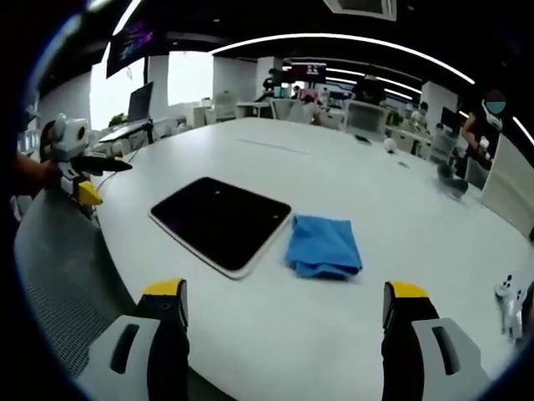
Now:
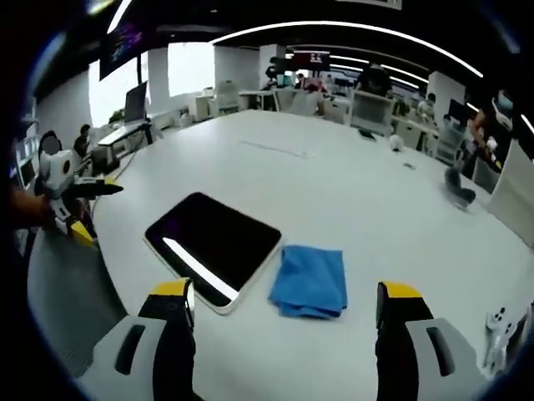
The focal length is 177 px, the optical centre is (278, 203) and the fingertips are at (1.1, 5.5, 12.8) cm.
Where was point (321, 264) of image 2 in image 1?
[332, 231]
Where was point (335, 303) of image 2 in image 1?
[351, 260]
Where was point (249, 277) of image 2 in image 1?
[262, 244]
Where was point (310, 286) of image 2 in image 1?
[325, 247]
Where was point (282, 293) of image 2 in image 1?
[297, 254]
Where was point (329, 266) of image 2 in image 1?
[340, 232]
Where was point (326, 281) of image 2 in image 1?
[339, 243]
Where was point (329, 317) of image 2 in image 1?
[346, 274]
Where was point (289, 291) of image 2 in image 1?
[305, 252]
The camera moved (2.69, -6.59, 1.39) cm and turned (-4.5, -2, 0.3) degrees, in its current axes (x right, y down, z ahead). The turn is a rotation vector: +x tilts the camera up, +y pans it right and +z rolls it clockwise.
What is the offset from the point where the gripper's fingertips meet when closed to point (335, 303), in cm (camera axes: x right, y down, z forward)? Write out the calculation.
In image 1: (351, 260)
Lens distortion: too large to triangulate
Depth ~ 18.1 cm
Right of the camera ~ 6.8 cm
Down from the camera ~ 12.0 cm
Offset = (right, down, depth) - fingertips = (6.8, 12.0, 18.1) - (1.1, 5.5, 12.8) = (5.7, 6.5, 5.3) cm
Would closing now pinch that exact spot? no
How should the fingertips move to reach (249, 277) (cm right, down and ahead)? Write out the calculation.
In image 1: (262, 244)
Lens distortion: too large to triangulate
Depth ~ 22.4 cm
Right of the camera ~ -3.9 cm
Down from the camera ~ 10.0 cm
Offset = (right, down, depth) - fingertips = (-3.9, 10.0, 22.4) - (1.1, 5.5, 12.8) = (-5.0, 4.5, 9.6) cm
Would closing now pinch that exact spot? no
